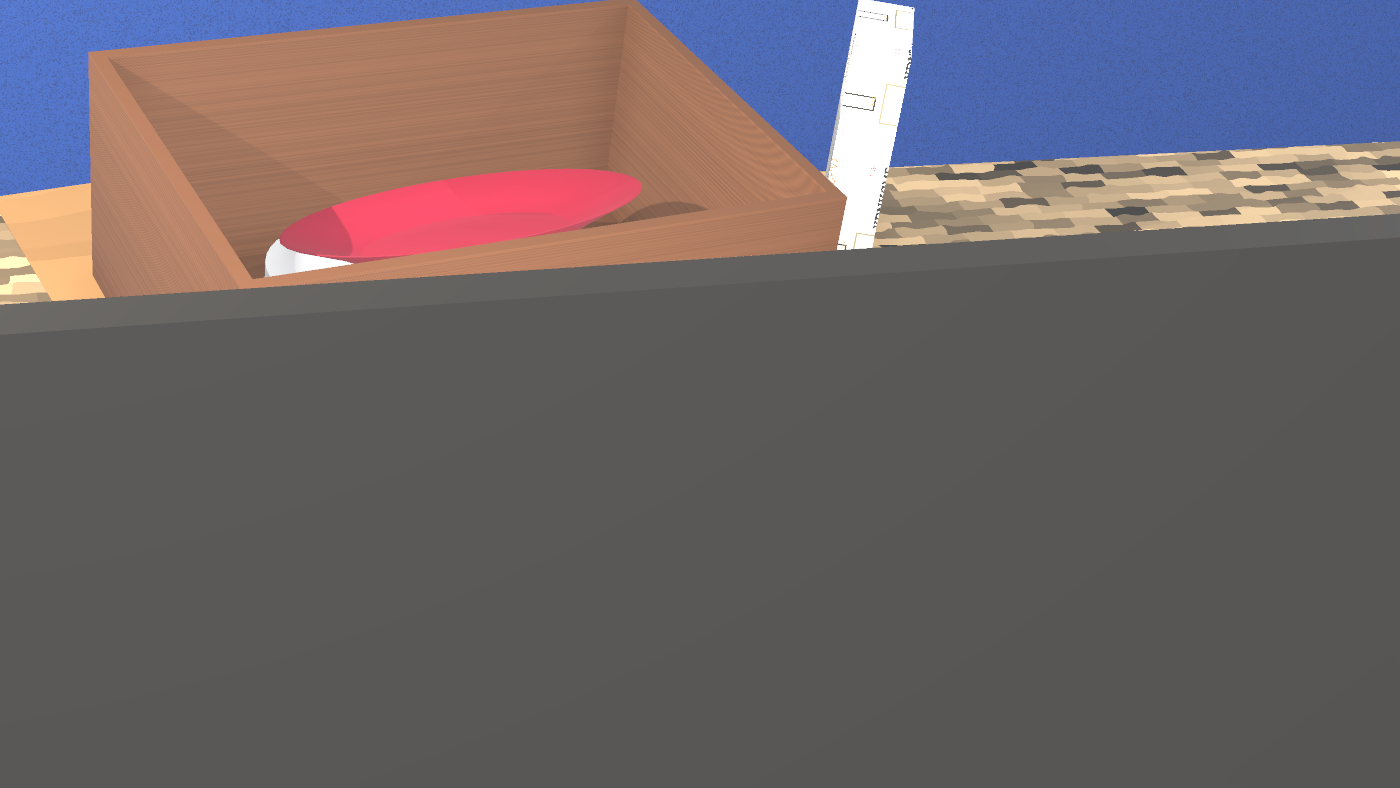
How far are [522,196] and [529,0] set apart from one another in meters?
0.47

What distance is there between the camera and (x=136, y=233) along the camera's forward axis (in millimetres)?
1413

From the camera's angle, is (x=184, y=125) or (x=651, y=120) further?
(x=651, y=120)

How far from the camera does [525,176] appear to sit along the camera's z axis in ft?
5.18

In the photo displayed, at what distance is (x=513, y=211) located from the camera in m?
1.55

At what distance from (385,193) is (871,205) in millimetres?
358

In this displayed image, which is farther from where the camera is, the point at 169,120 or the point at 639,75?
the point at 639,75

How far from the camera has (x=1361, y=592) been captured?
1.15 meters

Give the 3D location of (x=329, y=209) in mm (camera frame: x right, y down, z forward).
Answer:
(-257, -128, 1542)

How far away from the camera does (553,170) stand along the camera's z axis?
157.6cm

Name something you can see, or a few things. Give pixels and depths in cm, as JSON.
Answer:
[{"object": "box", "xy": [869, 115], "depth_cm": 161.0}]

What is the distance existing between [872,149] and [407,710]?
76.8cm

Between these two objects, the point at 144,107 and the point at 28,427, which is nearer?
the point at 28,427

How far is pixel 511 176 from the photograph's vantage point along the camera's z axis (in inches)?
62.38

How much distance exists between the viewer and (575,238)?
4.365 feet

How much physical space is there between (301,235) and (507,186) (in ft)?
0.54

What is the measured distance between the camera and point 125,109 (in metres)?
1.39

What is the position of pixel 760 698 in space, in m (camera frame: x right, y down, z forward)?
(0.028, 0.143, 1.044)
